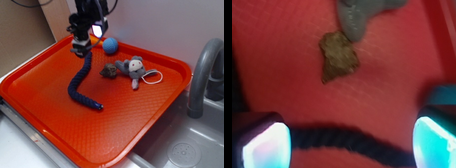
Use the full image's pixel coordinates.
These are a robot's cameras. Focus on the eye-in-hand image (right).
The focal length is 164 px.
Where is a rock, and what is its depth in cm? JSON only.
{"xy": [337, 57], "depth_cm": 12.3}
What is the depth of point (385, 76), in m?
0.15
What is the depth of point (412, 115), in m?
0.15
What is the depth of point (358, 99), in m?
0.15
